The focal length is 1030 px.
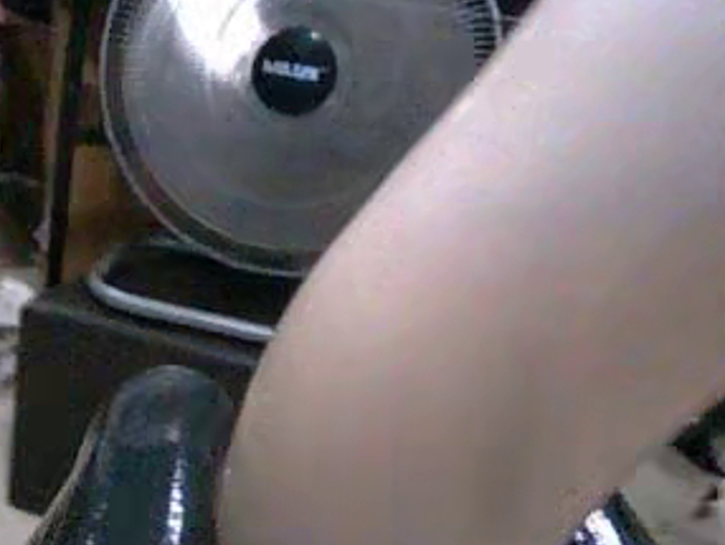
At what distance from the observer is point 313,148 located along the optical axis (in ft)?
3.614

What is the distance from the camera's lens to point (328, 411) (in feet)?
0.200

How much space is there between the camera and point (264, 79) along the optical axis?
3.557ft

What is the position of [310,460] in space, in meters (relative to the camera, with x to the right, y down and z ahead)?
(-0.003, 0.011, 0.061)

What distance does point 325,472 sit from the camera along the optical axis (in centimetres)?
6.1

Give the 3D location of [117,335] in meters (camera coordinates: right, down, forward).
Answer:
(-0.270, 0.070, 1.100)

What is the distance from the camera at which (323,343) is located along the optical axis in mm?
62

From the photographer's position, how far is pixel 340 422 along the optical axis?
0.198 ft

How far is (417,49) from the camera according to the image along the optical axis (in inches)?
43.35

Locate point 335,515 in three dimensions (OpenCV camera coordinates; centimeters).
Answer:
(-0.2, 1.5, 6.1)

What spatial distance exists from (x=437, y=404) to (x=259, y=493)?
0.52 inches

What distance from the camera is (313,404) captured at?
0.062 metres

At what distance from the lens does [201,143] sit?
1096mm
